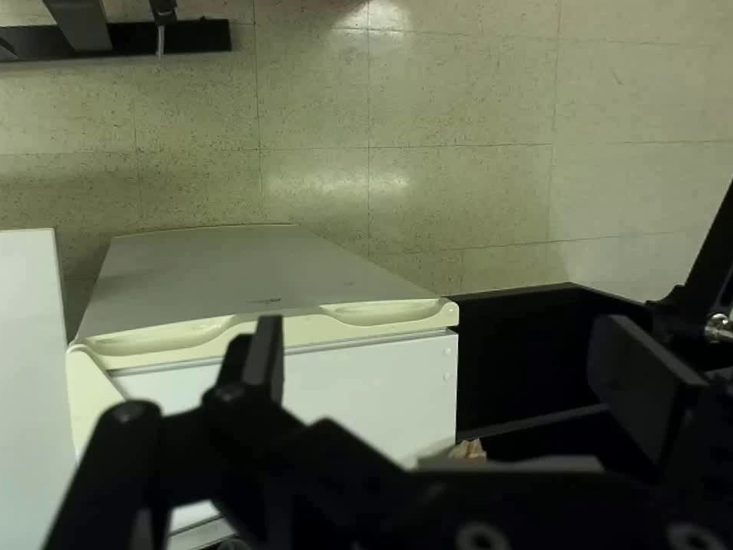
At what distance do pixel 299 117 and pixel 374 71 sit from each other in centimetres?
24.8

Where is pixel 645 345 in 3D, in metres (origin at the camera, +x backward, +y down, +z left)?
(-0.144, 0.018, -0.069)

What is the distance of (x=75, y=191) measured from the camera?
1.339m

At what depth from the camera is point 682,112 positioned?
1.947 meters

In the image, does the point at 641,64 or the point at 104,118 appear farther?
the point at 641,64

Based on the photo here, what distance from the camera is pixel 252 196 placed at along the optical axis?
1492 millimetres

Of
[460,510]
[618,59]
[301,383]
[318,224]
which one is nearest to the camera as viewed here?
[460,510]

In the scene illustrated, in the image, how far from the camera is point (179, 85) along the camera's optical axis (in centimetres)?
137.7

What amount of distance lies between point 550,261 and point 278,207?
923 millimetres

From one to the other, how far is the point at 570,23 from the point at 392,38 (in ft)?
1.913

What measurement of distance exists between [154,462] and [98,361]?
0.574 metres

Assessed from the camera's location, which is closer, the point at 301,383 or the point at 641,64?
the point at 301,383

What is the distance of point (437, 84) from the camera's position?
162.0 cm

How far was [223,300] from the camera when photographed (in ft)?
2.510

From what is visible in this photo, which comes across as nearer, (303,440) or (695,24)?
(303,440)

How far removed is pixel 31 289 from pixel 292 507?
731 mm

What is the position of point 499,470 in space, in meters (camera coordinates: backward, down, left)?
(-0.099, 0.034, -0.023)

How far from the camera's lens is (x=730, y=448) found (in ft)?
0.319

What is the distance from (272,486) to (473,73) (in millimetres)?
1708

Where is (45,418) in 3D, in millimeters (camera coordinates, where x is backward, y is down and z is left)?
(-731, 193, 433)

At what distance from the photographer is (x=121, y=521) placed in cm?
8.1

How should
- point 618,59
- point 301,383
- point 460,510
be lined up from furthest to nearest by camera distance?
point 618,59 > point 301,383 > point 460,510

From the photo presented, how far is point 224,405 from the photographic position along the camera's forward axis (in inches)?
4.35
